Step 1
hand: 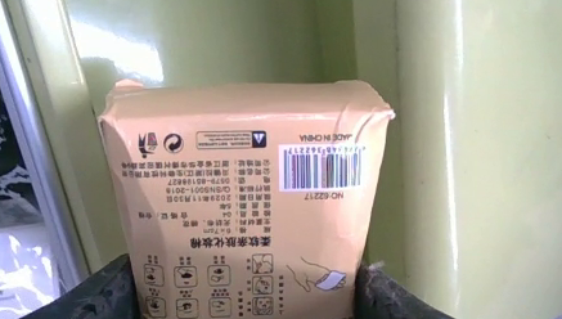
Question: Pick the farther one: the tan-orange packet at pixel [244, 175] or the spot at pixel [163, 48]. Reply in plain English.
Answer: The spot at pixel [163, 48] sits farther back.

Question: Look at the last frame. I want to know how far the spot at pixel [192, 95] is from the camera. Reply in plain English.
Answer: Roughly 0.119 m.

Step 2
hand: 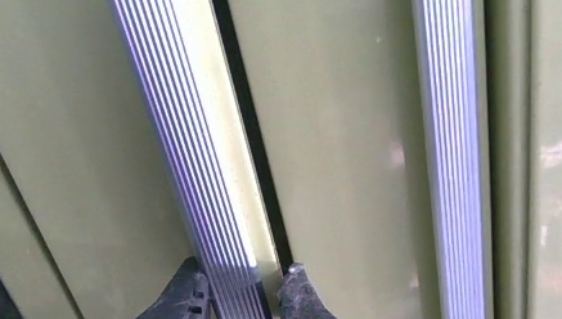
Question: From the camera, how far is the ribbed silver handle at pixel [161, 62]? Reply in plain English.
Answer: Roughly 0.107 m.

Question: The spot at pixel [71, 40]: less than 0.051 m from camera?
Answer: No

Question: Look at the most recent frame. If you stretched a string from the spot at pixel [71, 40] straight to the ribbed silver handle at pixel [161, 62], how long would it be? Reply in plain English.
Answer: approx 0.033 m

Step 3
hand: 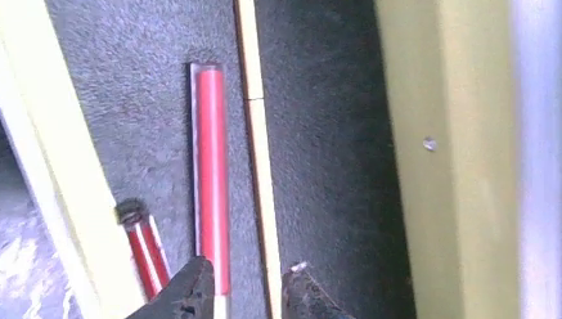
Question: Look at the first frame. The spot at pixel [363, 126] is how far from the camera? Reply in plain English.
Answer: That's 0.117 m.

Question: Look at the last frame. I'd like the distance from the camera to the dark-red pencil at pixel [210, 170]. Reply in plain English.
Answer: Approximately 0.212 m.

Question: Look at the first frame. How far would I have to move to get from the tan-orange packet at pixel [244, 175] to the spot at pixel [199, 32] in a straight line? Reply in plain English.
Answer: That's roughly 0.131 m.

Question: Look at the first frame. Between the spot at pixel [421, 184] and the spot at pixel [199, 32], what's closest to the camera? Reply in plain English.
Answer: The spot at pixel [421, 184] is closer to the camera.

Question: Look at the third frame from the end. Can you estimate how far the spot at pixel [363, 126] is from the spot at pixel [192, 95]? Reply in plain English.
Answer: Straight line: 0.036 m.

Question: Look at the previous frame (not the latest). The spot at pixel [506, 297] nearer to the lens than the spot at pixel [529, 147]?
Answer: No

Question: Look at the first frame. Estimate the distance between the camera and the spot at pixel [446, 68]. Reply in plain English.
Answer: I'd estimate 0.164 m.

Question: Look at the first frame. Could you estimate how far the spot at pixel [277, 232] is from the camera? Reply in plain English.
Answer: Roughly 0.120 m from the viewpoint.

